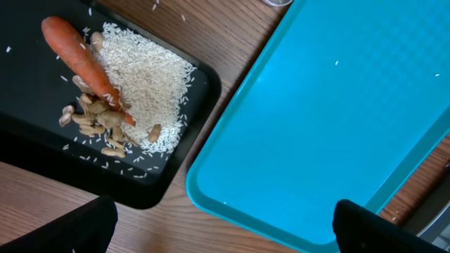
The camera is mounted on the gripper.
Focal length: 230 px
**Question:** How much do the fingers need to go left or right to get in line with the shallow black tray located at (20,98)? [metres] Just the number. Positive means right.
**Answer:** -0.224

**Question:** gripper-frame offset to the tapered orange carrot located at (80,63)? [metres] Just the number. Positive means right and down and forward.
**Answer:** [-0.143, -0.030, +0.158]

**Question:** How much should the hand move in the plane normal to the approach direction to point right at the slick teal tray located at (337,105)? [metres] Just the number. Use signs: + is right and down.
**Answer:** [+0.151, +0.037]

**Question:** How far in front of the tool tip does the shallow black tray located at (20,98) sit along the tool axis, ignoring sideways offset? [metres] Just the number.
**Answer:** 0.165

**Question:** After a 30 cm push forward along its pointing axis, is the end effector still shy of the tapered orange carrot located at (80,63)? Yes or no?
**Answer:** No.

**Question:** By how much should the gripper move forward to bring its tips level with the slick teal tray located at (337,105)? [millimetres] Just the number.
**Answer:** 217

